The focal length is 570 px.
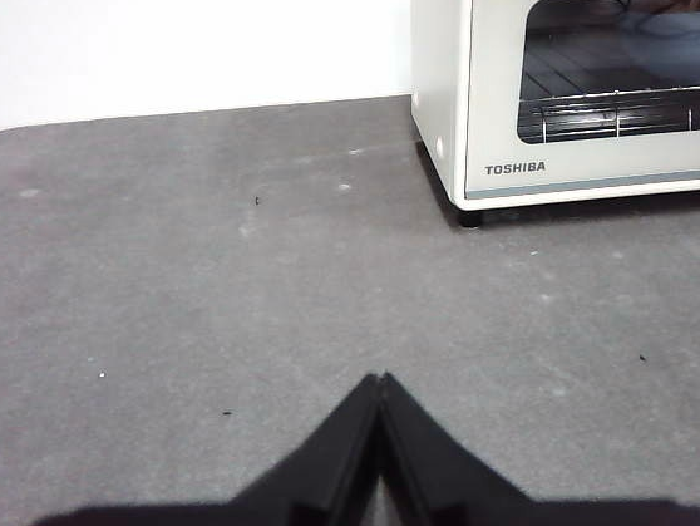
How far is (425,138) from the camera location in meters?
0.479

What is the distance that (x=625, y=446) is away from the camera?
24.7cm

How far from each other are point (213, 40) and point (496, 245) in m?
0.428

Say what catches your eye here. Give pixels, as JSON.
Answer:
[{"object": "oven", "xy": [595, 88]}]

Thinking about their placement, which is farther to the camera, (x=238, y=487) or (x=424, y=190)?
(x=424, y=190)

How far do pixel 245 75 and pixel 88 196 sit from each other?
0.249 metres

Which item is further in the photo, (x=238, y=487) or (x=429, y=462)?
(x=238, y=487)

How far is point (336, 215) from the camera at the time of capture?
454 millimetres

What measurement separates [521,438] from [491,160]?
0.620 feet

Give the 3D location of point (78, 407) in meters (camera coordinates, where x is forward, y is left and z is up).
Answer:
(0.296, 0.137, -0.073)

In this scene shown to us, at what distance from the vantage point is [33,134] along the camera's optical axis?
669mm

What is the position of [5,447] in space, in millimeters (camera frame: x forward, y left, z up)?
(277, 163, -88)

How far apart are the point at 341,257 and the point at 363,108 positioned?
32.8cm

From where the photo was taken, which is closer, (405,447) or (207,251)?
(405,447)

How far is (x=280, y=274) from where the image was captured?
15.20 inches

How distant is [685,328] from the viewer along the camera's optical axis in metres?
0.309

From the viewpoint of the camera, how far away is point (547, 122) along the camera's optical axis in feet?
1.187

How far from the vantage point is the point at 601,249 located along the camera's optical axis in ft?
1.259
